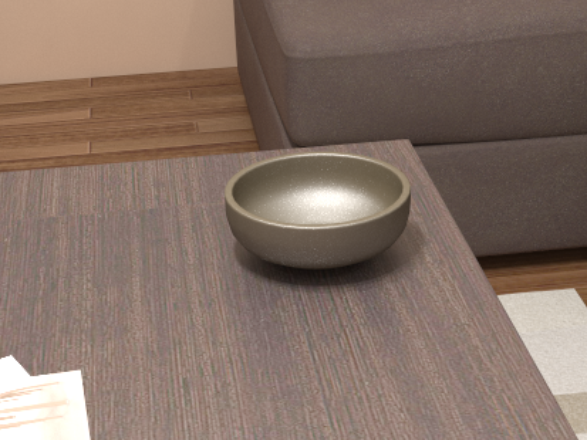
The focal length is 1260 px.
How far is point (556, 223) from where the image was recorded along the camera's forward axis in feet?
8.48

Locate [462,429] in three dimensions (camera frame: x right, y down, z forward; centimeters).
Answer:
(16, 20, 118)

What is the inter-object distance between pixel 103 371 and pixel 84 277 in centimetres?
22

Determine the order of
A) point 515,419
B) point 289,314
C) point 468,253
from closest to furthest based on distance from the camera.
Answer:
1. point 515,419
2. point 289,314
3. point 468,253

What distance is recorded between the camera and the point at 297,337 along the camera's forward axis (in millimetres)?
1343

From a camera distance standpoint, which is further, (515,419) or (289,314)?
(289,314)

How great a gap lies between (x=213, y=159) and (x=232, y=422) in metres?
0.66

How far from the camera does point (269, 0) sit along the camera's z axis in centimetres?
264

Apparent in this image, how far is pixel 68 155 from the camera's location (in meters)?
3.31

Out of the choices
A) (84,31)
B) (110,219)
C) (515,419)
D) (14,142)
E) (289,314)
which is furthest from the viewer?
(84,31)

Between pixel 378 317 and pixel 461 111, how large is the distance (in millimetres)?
1133

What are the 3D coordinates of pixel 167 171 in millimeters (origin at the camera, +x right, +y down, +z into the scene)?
(-175, -67, 1761)

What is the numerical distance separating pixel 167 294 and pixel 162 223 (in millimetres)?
190

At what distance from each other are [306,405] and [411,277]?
287mm

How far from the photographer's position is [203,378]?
1275 mm

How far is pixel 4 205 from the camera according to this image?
1677mm

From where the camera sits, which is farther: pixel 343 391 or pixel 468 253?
pixel 468 253

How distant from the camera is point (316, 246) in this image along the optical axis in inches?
55.3

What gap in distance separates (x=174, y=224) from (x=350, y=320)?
13.1 inches

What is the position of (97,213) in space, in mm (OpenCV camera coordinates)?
(-254, -7, 1643)

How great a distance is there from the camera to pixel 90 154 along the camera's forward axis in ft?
10.9

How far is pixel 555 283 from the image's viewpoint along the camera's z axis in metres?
2.59

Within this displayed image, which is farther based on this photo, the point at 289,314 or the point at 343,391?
the point at 289,314
